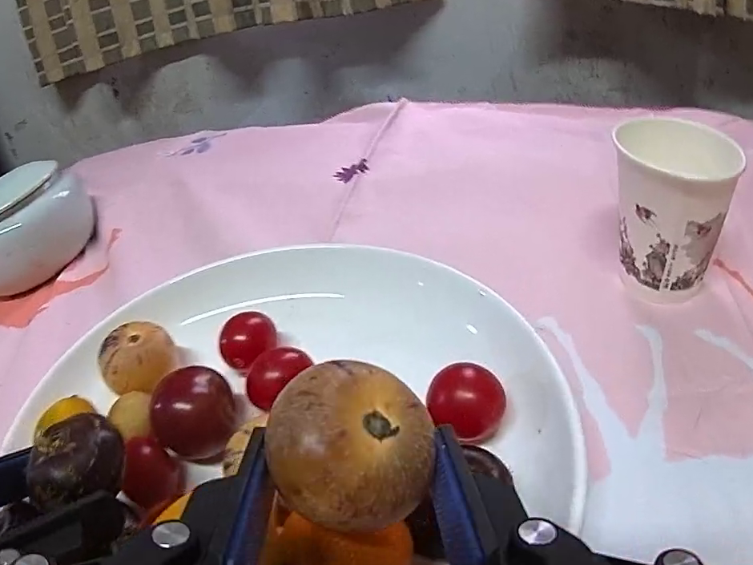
For someone facing the camera, would it be right to tell them the paper cup is on their right compared to the dark brown fruit near [74, 459]? Answer: no
If the paper cup gets towed away from the middle of the image, which side goes last, right or left? Answer: left
Scanning this photo from bottom to top, which of the dark brown fruit near [74, 459] or the paper cup do you reach last? Answer: the paper cup
Which side of the photo, top or bottom, should a crop start from so that the paper cup disappears before the tan round fruit near [346, 437]? Answer: top
If a person described the tan round fruit near [346, 437] as being to the left of the dark brown fruit near [74, 459] here, did they get it right? Answer: no
